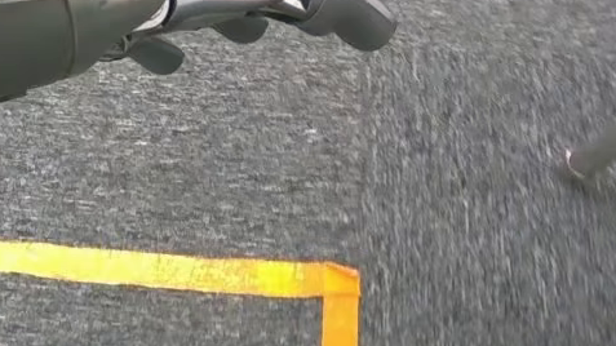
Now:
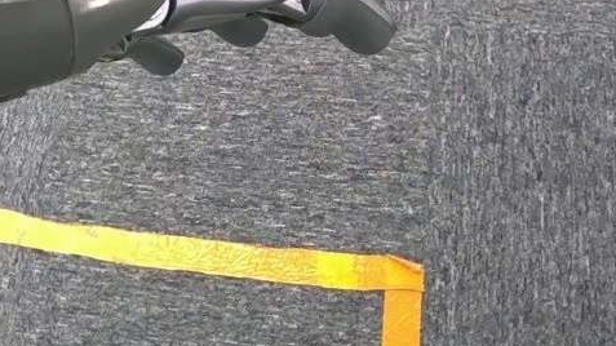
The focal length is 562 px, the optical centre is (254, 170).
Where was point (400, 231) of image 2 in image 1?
[337, 239]
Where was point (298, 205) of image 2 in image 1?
[239, 217]
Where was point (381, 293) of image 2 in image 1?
[320, 299]
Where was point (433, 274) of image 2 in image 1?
[368, 279]
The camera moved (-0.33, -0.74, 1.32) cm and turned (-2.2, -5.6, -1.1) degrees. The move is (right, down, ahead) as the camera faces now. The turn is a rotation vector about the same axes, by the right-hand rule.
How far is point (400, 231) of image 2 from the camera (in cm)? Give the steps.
Same point in image 1: (337, 239)
Lens distortion: small
With the camera's turn undone = (337, 239) rotated by (2.2, 5.6, 1.1) degrees = (393, 220)
Parallax in y = 220 - 231 = -11 px
Pixels from centre = 220 - 170 = 50 px
Depth = (focal length × move down - pixels from centre × move ahead) / parallax = (562 × (-0.74) - 50 × 1.32) / (-11) = (-415.88 - 66) / (-11) = -481.88 / (-11) = 43.8 cm
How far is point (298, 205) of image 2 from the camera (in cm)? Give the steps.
Same point in image 1: (239, 217)
Lens distortion: small
With the camera's turn undone = (239, 217) rotated by (2.2, 5.6, 1.1) degrees = (293, 196)
Parallax in y = 196 - 205 = -9 px, too small to triangulate
Depth ≈ 45.3 cm
